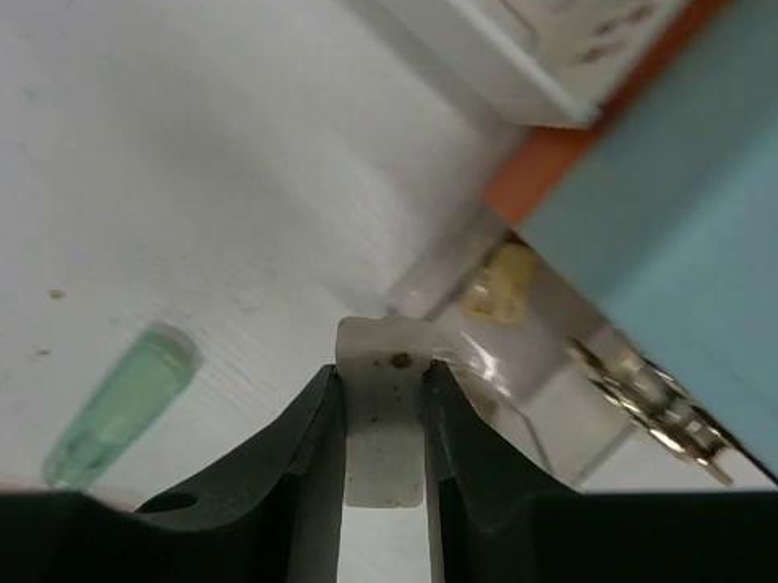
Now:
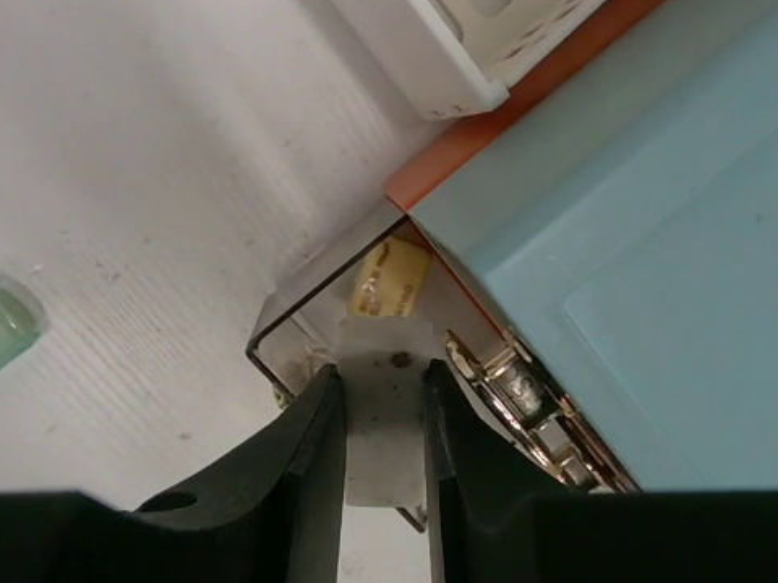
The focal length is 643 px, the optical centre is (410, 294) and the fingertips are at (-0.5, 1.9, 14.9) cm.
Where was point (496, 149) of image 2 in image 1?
[598, 148]
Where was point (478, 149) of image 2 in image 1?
[578, 150]
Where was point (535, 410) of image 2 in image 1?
[662, 402]
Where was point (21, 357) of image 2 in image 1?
[186, 390]
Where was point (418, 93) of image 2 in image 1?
[504, 103]
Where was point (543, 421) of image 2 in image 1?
[668, 410]
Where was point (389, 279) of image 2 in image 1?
[499, 279]
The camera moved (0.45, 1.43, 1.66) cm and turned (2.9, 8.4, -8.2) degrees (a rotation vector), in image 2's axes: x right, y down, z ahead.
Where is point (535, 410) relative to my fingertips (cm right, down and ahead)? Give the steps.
In image 1: (662, 402)
Lens distortion: small
Corrected for the turn = (662, 402) rotated by (-2.9, -8.4, 8.2) degrees = (541, 458)
Shift in y = 458 - 410 = 48 px
Pixels from centre = 458 - 294 = 164 px
Depth = (focal length * move down - pixels from centre * move ahead) / shift = (643 * 1.43 - 164 * 1.66) / 48 = (919.49 - 272.24) / 48 = 647.25 / 48 = 13.5 cm
Right of the camera = (x - centre x) * depth / focal length = (535 - 410) * 13.5 / 643 = 2.6 cm
Down from the camera = (y - centre y) * depth / focal length = (410 - 294) * 13.5 / 643 = 2.4 cm
Offset = (right, down, depth) - fingertips = (2.6, 2.4, 13.5) - (-0.5, 1.9, 14.9) = (3.1, 0.5, -1.4) cm
Between the fingers? maybe
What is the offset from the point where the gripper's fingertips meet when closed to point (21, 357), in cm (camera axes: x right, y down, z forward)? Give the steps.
In image 1: (186, 390)
Lens distortion: small, but there's too little parallax to triangulate reliably
Depth ~ 23.8 cm
Right of the camera = (x - centre x) * depth / focal length = (21 - 410) * 23.8 / 643 = -14.4 cm
Down from the camera = (y - centre y) * depth / focal length = (357 - 294) * 23.8 / 643 = 2.3 cm
Offset = (right, down, depth) - fingertips = (-14.4, 2.3, 23.8) - (-0.5, 1.9, 14.9) = (-13.9, 0.4, 8.9) cm
Between the fingers? no
